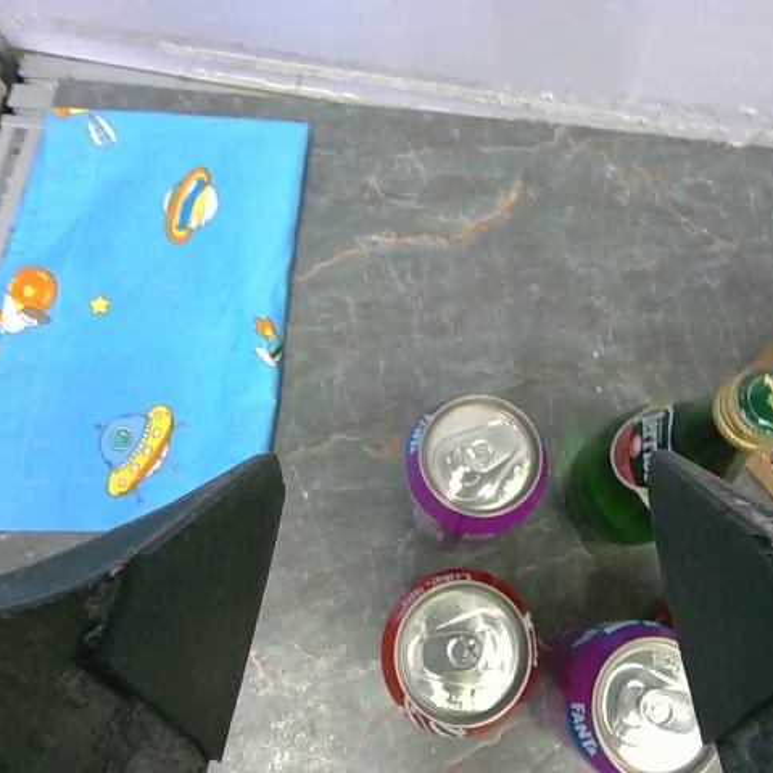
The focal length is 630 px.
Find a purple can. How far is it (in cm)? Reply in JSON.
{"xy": [474, 454], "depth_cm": 27.3}
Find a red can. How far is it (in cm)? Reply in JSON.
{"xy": [459, 644], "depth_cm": 24.6}
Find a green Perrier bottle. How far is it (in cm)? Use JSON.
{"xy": [754, 414], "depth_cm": 21.3}
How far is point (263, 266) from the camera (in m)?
0.401
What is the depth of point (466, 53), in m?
0.442
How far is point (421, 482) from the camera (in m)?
0.268
